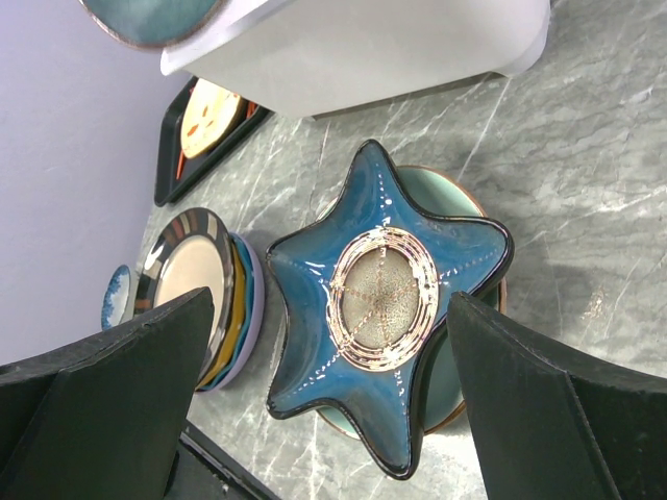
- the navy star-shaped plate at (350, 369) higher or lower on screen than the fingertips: lower
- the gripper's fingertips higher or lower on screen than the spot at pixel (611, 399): higher
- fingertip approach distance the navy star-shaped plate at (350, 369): 0.044 metres
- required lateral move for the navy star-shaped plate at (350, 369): right
